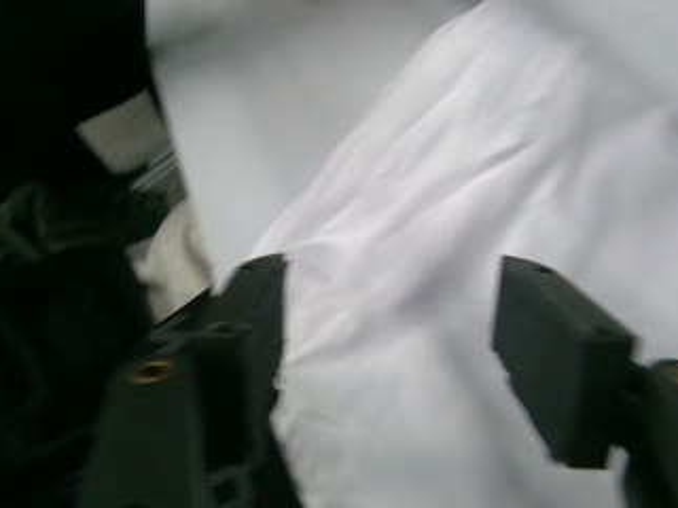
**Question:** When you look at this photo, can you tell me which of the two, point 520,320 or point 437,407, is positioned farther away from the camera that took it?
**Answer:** point 437,407

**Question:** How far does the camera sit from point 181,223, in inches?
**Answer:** 14.1 inches

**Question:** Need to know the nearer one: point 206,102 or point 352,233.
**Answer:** point 352,233

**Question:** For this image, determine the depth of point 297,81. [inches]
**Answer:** 10.0 inches

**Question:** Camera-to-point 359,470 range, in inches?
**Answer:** 6.3 inches

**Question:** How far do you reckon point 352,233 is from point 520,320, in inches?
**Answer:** 4.5 inches

